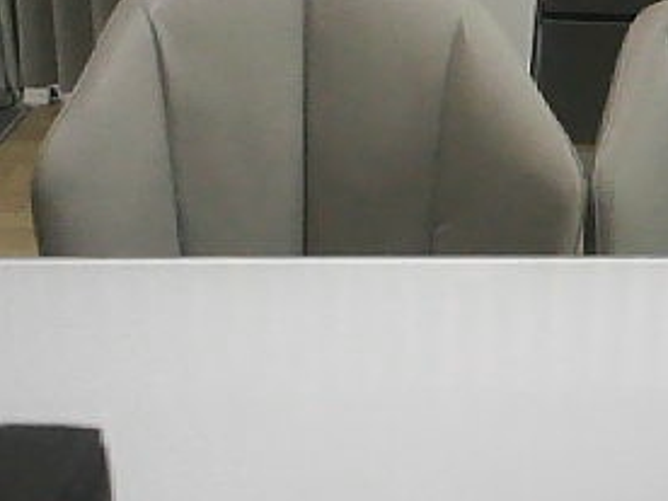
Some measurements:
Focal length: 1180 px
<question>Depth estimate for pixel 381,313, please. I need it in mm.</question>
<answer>801 millimeters</answer>
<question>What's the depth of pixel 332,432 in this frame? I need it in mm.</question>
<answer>659 millimeters</answer>
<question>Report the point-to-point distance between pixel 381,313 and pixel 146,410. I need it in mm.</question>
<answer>186 millimeters</answer>
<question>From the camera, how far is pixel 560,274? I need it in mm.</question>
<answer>864 millimeters</answer>
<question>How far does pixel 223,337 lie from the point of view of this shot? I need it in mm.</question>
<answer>765 millimeters</answer>
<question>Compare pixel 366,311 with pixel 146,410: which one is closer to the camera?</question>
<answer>pixel 146,410</answer>
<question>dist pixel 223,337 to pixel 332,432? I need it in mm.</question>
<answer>134 millimeters</answer>
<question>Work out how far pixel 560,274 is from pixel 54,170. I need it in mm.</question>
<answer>427 millimeters</answer>
